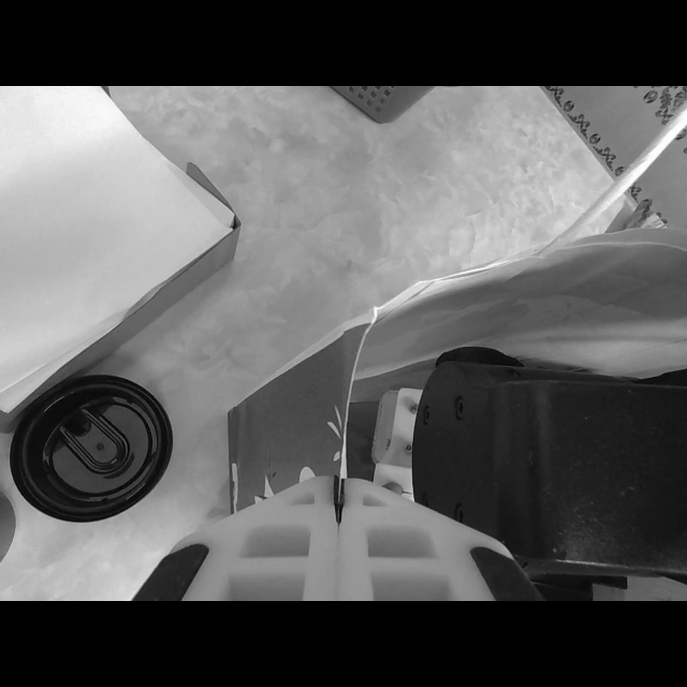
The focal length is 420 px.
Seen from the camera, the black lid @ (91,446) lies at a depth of 0.271 m.
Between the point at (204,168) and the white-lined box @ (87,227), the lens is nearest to the white-lined box @ (87,227).
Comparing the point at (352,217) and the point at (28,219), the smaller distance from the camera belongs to the point at (28,219).
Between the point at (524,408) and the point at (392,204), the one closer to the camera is the point at (524,408).
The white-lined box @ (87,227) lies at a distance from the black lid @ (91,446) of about 0.145 m.
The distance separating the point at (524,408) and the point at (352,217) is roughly 0.341 m.
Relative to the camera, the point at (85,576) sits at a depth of 0.276 m.
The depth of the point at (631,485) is 0.086 m.
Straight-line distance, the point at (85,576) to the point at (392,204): 0.393 m.
